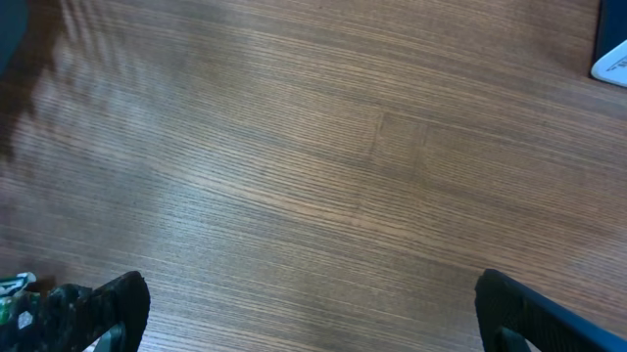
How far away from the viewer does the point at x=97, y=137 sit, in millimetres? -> 240 mm
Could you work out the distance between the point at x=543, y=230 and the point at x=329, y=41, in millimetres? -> 227 mm
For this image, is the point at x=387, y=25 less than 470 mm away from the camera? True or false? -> true
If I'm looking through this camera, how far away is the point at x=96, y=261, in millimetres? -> 225 mm
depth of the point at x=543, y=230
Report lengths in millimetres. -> 246 mm
